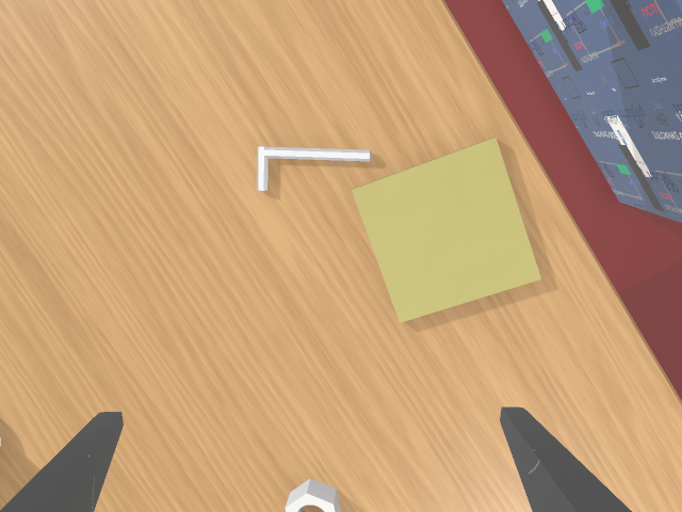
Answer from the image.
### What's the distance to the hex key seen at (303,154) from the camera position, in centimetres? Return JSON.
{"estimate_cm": 41.2}

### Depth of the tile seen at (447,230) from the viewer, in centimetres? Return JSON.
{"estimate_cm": 41.1}

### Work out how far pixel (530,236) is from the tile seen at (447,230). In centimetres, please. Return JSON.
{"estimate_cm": 5.8}

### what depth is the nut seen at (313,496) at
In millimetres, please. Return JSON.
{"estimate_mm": 451}

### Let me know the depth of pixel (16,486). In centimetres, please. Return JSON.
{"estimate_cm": 50.5}

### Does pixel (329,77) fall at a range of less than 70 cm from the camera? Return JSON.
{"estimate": true}

